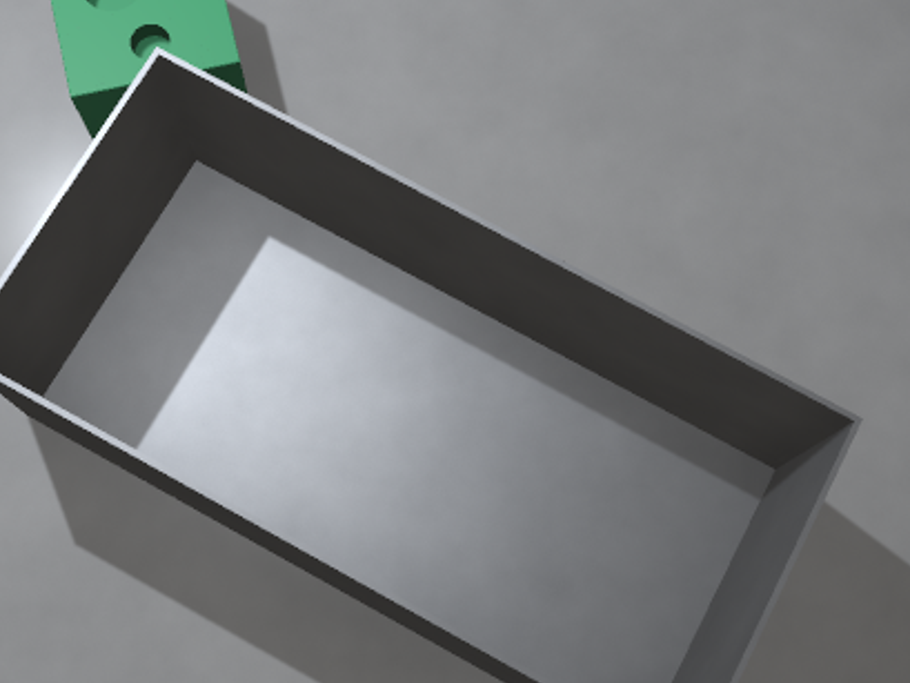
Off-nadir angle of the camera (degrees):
16
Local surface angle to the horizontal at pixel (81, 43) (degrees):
0
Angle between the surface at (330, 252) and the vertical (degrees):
90
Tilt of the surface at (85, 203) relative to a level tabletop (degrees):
90
